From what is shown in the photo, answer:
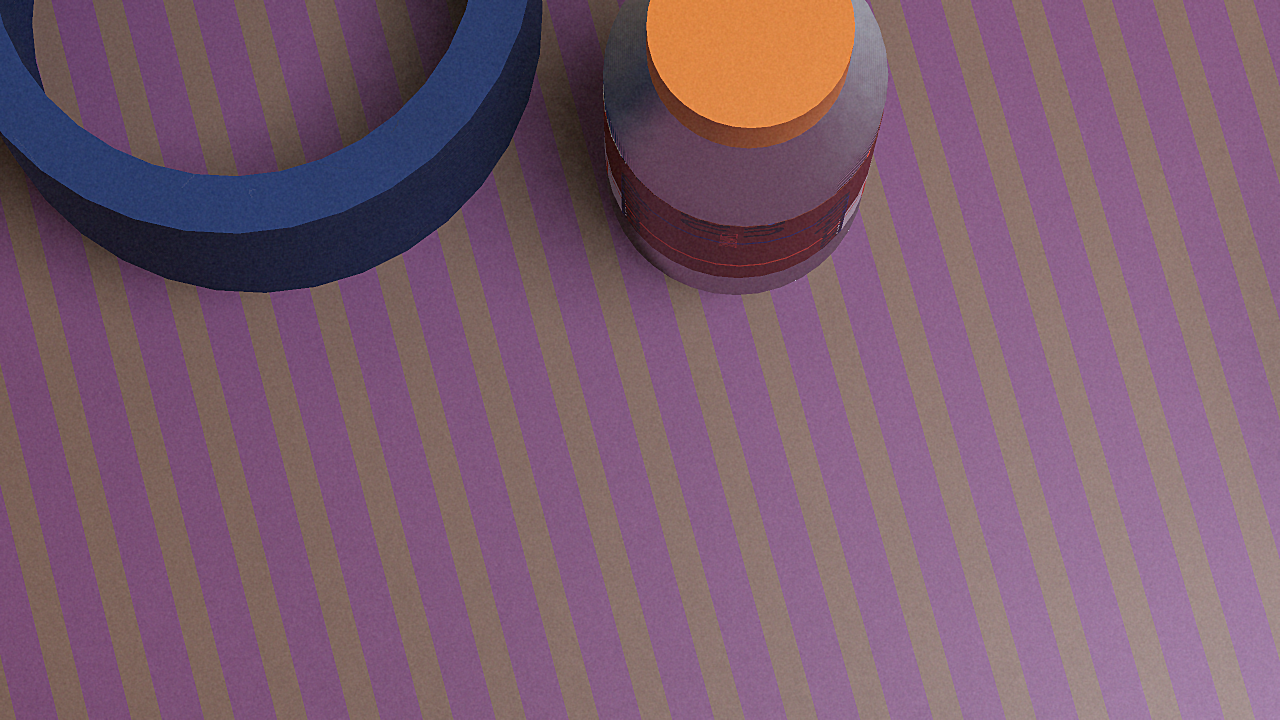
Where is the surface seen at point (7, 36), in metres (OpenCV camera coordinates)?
(-0.098, -0.050, 0.648)

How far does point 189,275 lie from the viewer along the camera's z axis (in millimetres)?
682

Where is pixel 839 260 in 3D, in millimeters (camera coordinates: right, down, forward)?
(33, -16, 691)

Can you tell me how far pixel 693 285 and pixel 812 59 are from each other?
0.093 meters

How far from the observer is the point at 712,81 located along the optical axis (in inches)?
23.66

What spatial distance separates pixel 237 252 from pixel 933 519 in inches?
4.79

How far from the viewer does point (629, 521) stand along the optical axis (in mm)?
684

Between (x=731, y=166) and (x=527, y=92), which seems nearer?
(x=731, y=166)

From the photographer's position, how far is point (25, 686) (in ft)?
2.227

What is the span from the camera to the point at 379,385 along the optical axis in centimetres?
68.8

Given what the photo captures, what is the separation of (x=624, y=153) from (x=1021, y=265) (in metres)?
0.089

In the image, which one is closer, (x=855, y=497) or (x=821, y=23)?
(x=821, y=23)

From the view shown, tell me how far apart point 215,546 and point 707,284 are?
91mm

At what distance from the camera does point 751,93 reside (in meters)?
0.601

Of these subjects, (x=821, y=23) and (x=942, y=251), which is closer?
(x=821, y=23)

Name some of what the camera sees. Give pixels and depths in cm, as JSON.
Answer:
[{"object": "bottle", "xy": [740, 133], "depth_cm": 60.4}]

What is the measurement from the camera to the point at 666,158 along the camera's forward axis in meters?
0.622

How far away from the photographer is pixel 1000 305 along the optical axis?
69.0cm
